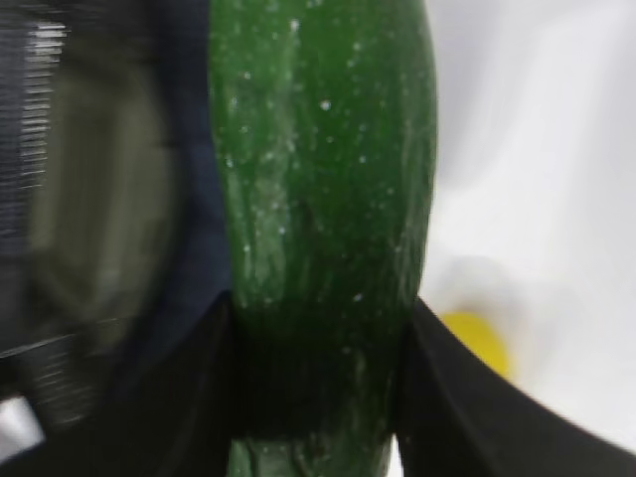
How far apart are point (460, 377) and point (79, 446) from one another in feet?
0.186

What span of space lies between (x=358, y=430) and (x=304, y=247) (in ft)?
0.146

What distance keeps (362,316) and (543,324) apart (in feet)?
0.536

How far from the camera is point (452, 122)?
0.234 metres

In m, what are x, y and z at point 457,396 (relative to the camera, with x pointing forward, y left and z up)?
(0.075, -0.021, -0.027)

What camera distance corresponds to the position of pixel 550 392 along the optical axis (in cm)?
22.9

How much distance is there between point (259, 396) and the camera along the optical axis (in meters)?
0.103

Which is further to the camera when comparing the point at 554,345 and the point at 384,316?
the point at 554,345

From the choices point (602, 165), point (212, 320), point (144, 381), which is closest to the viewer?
point (144, 381)

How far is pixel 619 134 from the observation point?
20.3 centimetres

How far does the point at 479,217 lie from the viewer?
0.767 feet

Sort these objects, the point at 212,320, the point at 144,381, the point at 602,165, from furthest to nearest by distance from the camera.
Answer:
the point at 602,165
the point at 212,320
the point at 144,381

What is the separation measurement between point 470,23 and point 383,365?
180 mm

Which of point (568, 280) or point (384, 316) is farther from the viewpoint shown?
point (568, 280)

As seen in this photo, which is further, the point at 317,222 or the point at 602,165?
the point at 602,165

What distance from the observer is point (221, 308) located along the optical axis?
108 mm

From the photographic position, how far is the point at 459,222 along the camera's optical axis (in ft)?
0.783

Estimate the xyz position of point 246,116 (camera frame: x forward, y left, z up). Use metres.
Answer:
(0.087, 0.013, 0.018)

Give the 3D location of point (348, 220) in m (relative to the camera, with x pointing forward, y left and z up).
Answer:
(0.090, -0.005, 0.000)

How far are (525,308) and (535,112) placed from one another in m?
0.090

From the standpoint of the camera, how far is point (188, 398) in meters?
0.075

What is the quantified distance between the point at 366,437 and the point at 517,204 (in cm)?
15.3

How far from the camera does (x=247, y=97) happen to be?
0.086 m
